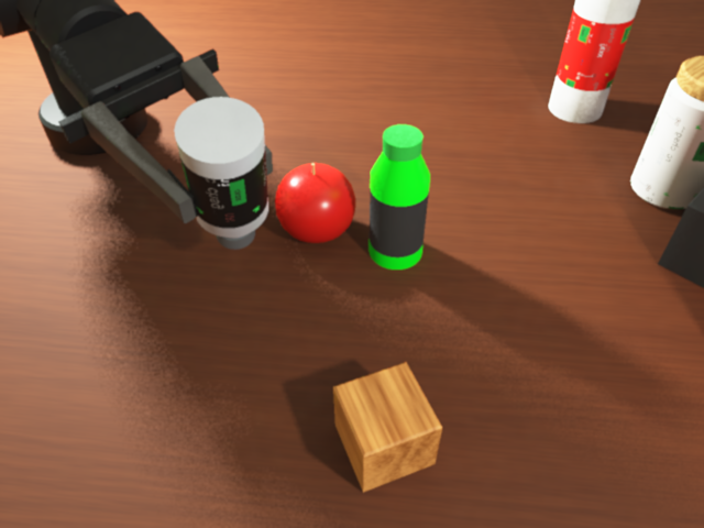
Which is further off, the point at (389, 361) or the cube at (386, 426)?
the point at (389, 361)

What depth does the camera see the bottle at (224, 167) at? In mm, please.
353 millimetres

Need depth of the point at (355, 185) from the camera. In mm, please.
605 millimetres

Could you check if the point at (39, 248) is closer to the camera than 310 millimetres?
no

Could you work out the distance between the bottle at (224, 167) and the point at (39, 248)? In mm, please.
288 millimetres

